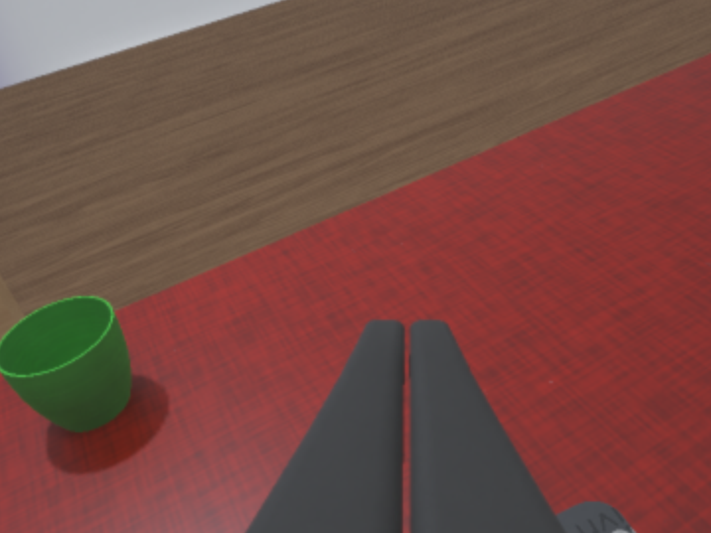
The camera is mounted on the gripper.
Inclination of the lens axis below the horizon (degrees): 36 deg
